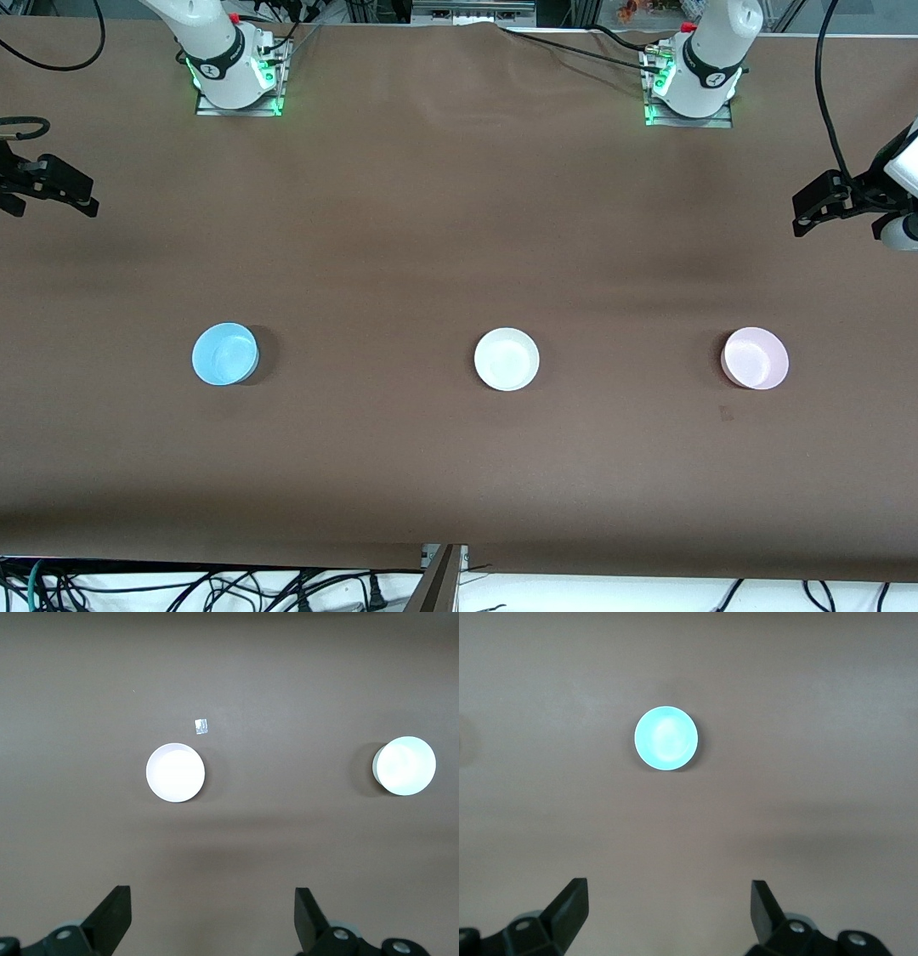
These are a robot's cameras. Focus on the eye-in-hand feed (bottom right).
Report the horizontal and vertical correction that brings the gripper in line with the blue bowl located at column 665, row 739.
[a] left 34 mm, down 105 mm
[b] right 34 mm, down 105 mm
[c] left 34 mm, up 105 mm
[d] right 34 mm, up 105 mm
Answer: c
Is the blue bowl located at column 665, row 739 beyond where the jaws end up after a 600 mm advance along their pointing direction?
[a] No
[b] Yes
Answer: a
